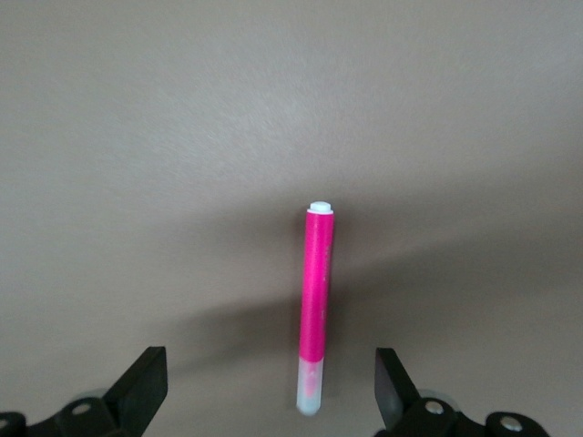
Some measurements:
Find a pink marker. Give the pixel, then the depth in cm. (315,309), 20.6 cm
